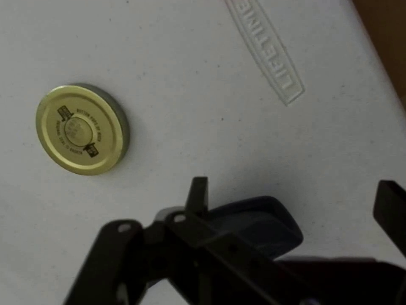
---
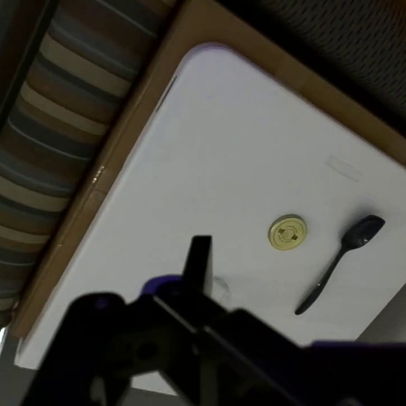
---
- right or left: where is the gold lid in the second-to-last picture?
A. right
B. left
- B. left
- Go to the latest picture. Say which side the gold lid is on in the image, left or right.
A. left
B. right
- B. right
